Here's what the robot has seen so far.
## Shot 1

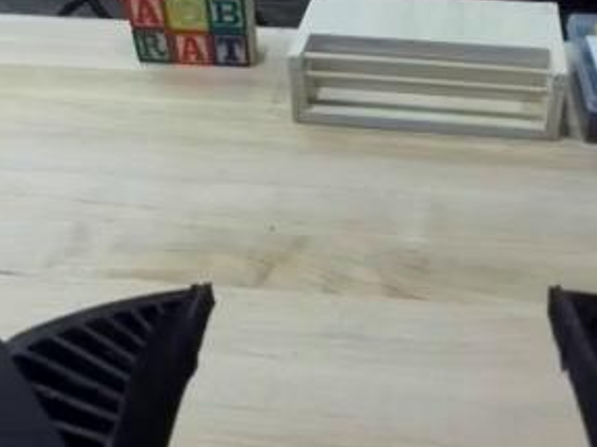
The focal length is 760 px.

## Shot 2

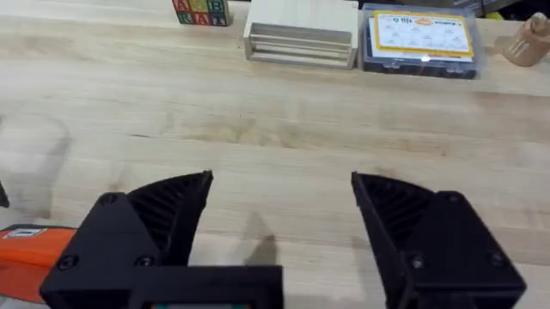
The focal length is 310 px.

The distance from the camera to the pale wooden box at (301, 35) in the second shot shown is 522 millimetres.
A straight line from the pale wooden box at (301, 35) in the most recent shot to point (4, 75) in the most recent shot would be 500 millimetres long.
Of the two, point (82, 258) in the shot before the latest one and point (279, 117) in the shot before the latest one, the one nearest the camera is point (82, 258) in the shot before the latest one.
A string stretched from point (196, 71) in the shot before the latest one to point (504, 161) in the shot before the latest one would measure 251 millimetres.
